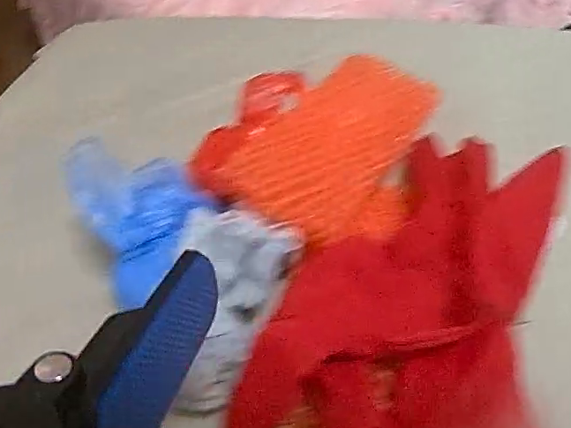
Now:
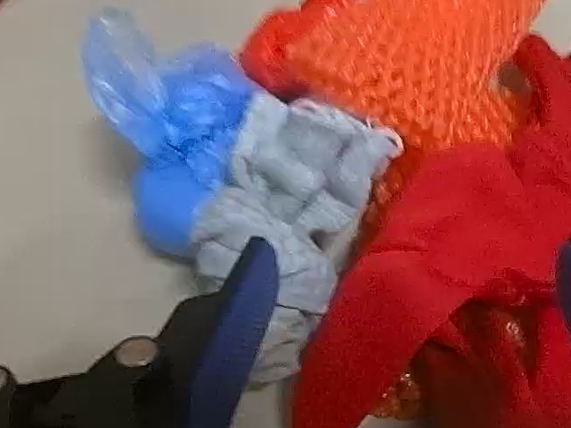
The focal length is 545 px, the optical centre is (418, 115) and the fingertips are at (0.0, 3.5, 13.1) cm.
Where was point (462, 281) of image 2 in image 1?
[334, 342]
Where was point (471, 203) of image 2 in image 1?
[345, 285]
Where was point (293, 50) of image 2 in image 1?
[219, 171]
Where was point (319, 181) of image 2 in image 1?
[237, 271]
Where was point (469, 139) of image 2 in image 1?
[356, 233]
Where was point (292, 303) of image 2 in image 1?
[219, 354]
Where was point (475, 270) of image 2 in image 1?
[344, 334]
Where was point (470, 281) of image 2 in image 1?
[340, 342]
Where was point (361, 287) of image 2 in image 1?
[263, 345]
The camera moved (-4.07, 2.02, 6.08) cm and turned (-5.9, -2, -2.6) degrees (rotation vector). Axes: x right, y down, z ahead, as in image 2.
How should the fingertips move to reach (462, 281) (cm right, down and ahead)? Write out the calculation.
Match in image 1: (334, 342)
Lens distortion: too large to triangulate
Estimated depth: about 13.5 cm
Right of the camera: about 1.1 cm
Down from the camera: about 4.3 cm
From the fingertips = (right, down, depth) - fingertips = (1.1, 4.3, 13.5) - (0.0, 3.5, 13.1) = (1.1, 0.8, 0.4) cm
Between the fingers? yes
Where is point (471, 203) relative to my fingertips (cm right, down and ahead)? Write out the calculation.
Match in image 1: (345, 285)
Lens distortion: small
Without the rotation = (345, 285) rotated by (5.9, 2, 2.6) degrees = (360, 222)
Parallax in x = 360 - 471 = -111 px
Pixels from centre = 360 - 418 = -58 px
Depth = (focal length * move right - pixels from centre * move ahead) / parallax = (545 * (-4.07) - (-58) * 6.08) / (-111) = (-2218.15 - (-352.64)) / (-111) = -1865.51 / (-111) = 16.8 cm
Right of the camera = (x - centre x) * depth / focal length = (471 - 418) * 16.8 / 545 = 1.6 cm
Down from the camera = (y - centre y) * depth / focal length = (203 - 115) * 16.8 / 545 = 2.7 cm
From the fingertips = (right, down, depth) - fingertips = (1.6, 2.7, 16.8) - (0.0, 3.5, 13.1) = (1.6, -0.8, 3.7) cm
Between the fingers? no
